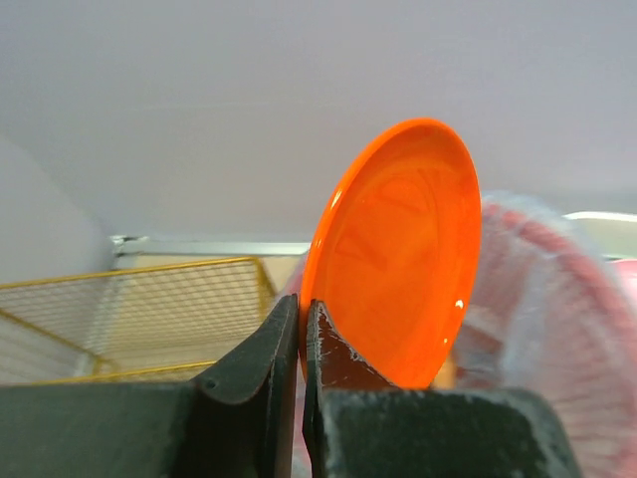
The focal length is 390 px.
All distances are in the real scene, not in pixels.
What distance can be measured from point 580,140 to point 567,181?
0.213 feet

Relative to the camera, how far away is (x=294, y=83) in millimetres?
378

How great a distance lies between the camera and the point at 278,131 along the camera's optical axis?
42.9 cm

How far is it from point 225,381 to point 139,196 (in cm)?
53.6

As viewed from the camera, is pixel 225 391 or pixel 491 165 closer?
pixel 225 391

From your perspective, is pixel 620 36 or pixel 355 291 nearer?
pixel 355 291

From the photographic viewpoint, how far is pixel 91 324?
1.816 feet

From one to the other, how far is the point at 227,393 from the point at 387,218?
142 mm

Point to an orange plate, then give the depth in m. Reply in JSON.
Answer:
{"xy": [398, 249], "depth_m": 0.208}

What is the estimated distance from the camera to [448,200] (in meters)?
0.223

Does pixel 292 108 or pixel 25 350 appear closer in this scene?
pixel 292 108

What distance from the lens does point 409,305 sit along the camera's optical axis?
226 millimetres

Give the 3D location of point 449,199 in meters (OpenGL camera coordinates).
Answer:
(0.072, 0.024, -0.223)

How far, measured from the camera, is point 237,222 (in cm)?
58.1

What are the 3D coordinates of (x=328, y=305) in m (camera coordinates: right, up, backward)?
(0.002, -0.027, -0.169)

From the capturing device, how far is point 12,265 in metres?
0.457

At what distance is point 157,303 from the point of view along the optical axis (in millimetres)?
556

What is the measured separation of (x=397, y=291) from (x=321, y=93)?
0.248m
